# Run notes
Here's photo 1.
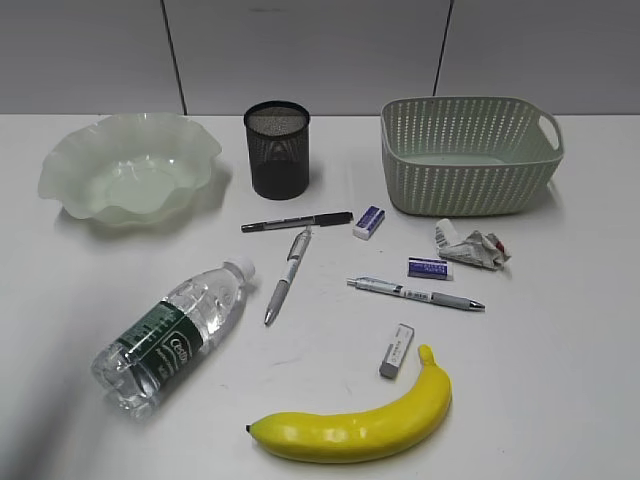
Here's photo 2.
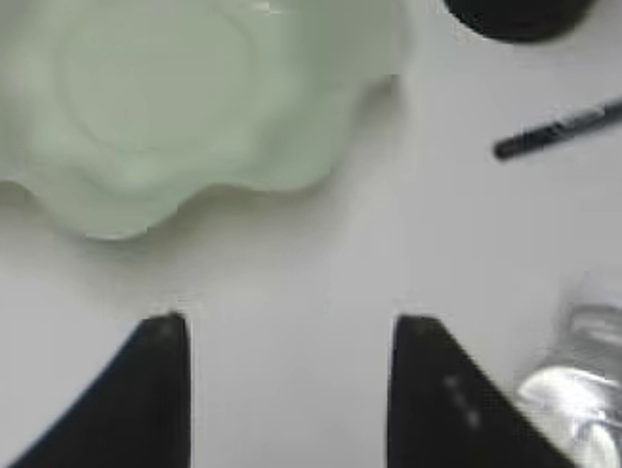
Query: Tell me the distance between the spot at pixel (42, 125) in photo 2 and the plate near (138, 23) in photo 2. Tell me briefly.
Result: About 0.070 m apart.
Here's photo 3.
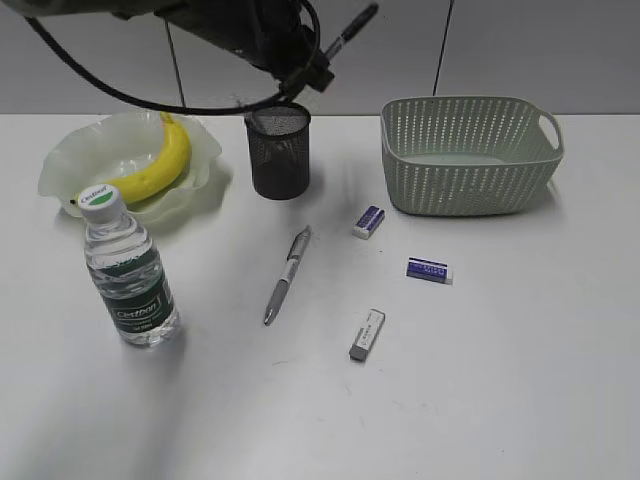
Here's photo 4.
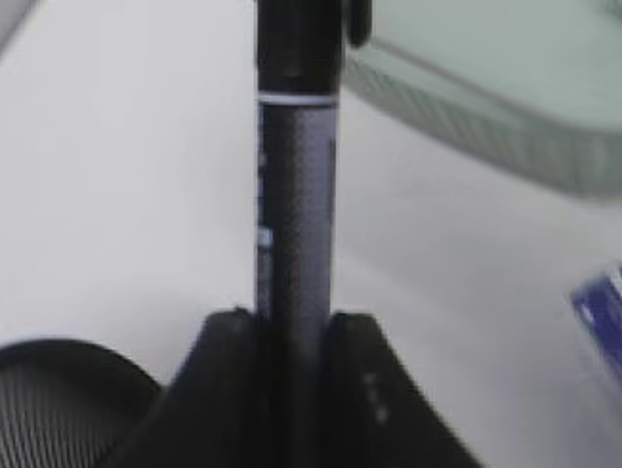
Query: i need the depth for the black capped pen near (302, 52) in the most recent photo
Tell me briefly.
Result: Estimated at 0.093 m.
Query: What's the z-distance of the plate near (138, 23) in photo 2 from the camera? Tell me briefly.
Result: The plate near (138, 23) in photo 2 sits about 0.432 m away.
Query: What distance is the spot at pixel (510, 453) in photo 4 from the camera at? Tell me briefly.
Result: It's 0.272 m away.
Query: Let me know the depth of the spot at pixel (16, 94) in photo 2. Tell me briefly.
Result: Looks like 0.405 m.
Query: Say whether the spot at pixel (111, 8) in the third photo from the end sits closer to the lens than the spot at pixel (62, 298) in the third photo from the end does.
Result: no
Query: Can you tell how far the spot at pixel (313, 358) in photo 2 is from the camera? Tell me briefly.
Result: Somewhere near 0.368 m.
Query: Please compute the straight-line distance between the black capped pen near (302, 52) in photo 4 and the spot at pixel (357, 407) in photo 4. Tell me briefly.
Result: Somewhere around 0.035 m.
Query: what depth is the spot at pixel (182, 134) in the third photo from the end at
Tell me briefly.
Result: 0.406 m from the camera.
